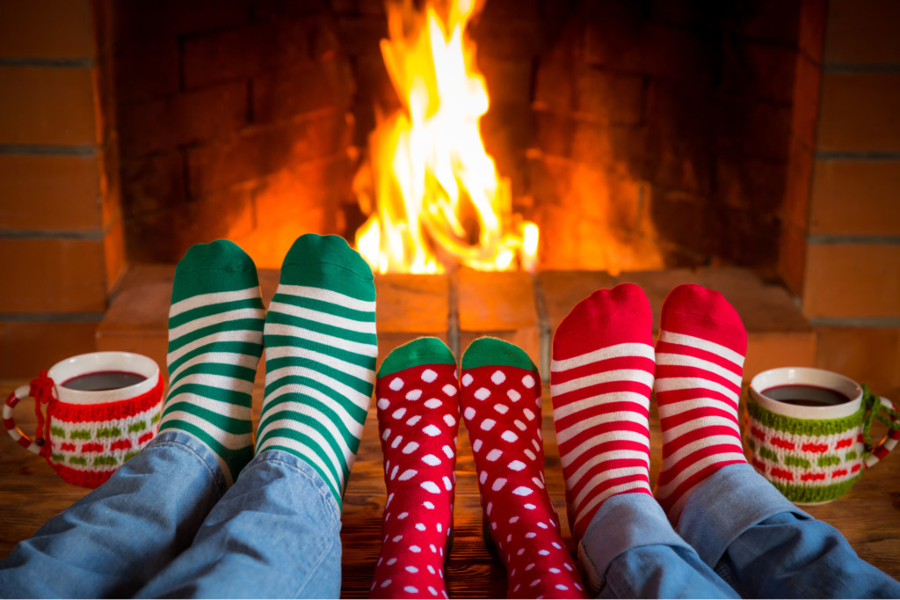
How wide must the gripper open to fit around the green striped sock located at (319, 358)?

About 91 mm.

Looking at this photo, what's the depth of the green striped sock located at (319, 358)?

About 1119 mm.

